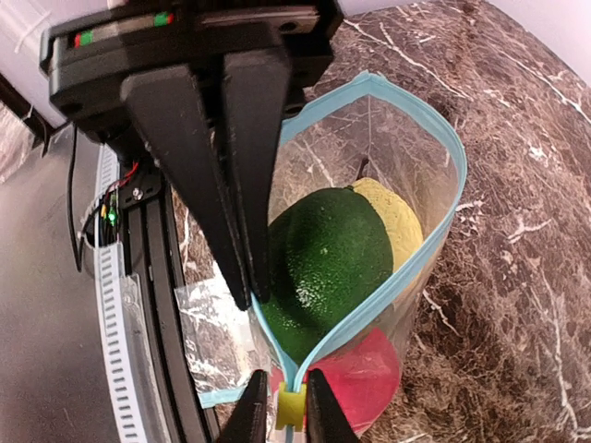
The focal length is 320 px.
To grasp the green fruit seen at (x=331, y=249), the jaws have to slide right.
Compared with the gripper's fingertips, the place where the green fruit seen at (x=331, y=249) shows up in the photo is higher.
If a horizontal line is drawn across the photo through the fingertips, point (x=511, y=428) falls below it.
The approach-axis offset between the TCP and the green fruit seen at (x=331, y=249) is 3.6 cm.
